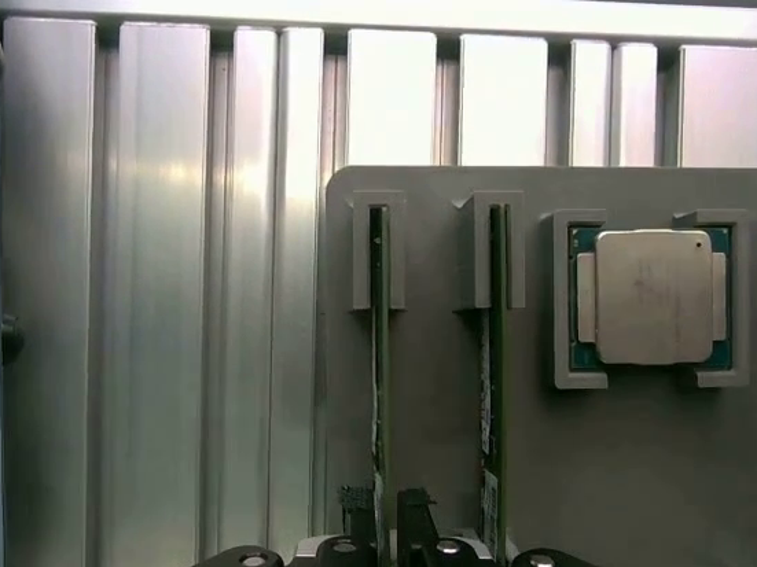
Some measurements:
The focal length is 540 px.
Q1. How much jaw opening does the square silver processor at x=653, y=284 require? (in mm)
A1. about 49 mm

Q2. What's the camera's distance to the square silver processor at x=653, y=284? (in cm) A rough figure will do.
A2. about 17 cm

